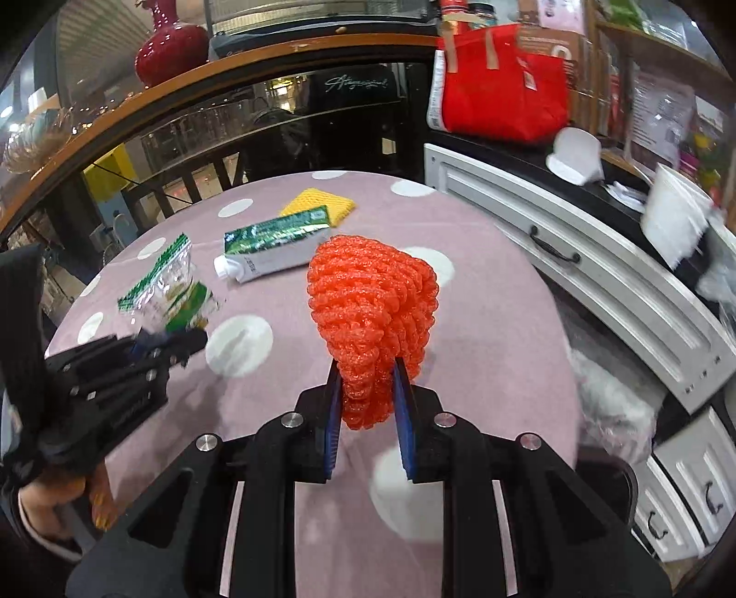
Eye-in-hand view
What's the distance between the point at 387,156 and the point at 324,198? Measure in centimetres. 103 centimeters
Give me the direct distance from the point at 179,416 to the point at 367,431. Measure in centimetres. 16 centimeters
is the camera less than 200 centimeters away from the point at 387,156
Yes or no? yes
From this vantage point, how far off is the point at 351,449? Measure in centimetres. 16 centimeters
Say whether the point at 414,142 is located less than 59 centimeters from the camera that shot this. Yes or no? no
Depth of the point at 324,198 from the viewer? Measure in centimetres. 38 centimeters
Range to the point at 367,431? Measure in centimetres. 17 centimeters
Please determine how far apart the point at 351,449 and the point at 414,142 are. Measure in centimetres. 126 centimeters
